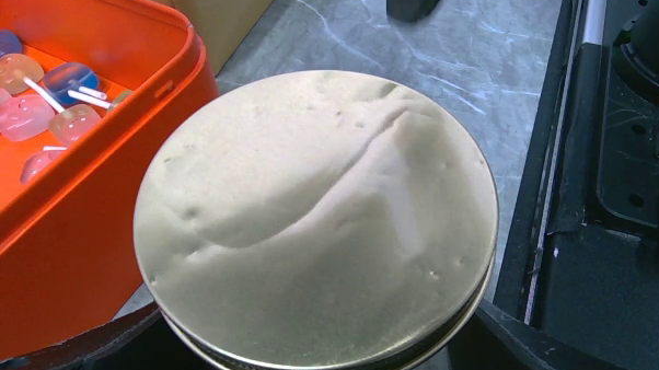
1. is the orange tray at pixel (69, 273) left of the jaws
Yes.
